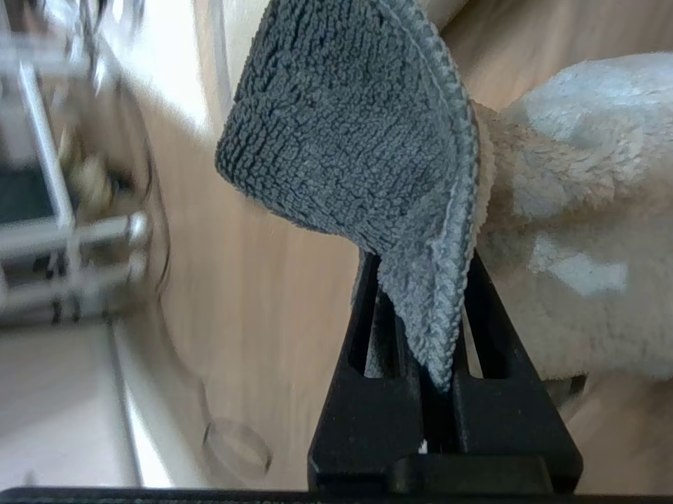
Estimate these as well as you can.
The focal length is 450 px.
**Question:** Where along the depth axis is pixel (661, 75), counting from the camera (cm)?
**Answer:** approximately 14.0 cm

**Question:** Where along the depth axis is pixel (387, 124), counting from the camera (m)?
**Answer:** approximately 0.102 m

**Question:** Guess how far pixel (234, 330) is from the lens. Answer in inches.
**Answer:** approximately 32.3 in

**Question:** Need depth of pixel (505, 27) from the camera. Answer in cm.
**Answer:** approximately 27.8 cm

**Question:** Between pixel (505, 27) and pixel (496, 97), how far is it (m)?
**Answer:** approximately 0.043 m

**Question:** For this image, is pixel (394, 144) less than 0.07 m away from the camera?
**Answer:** no

